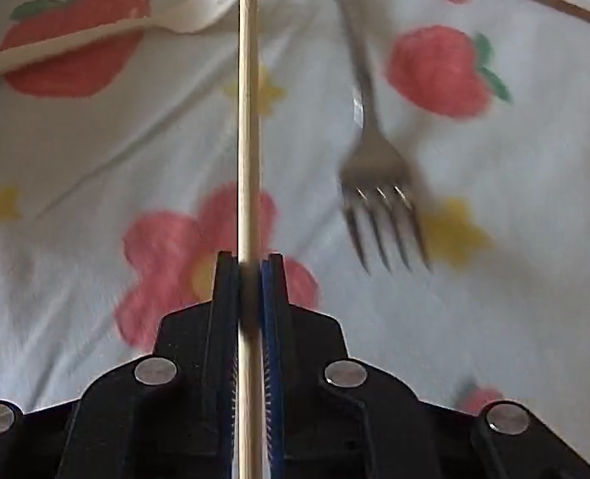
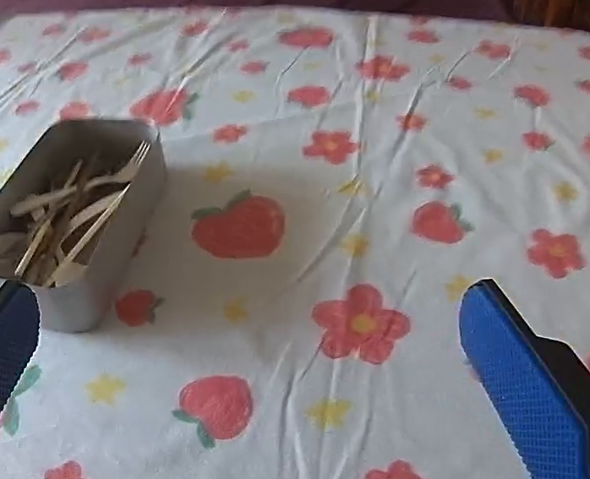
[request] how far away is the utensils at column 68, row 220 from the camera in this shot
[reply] 42.3 cm, roughly.
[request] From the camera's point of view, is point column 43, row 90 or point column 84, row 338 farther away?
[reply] Point column 43, row 90 is deeper.
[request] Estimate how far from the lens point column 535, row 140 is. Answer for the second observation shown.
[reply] 51.8 cm or so.
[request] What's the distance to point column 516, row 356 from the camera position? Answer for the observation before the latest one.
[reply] I'd estimate 16.3 cm.
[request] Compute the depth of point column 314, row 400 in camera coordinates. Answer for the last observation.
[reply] The camera is 33.2 cm from point column 314, row 400.
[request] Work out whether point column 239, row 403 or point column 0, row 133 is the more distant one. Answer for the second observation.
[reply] Point column 0, row 133 is deeper.
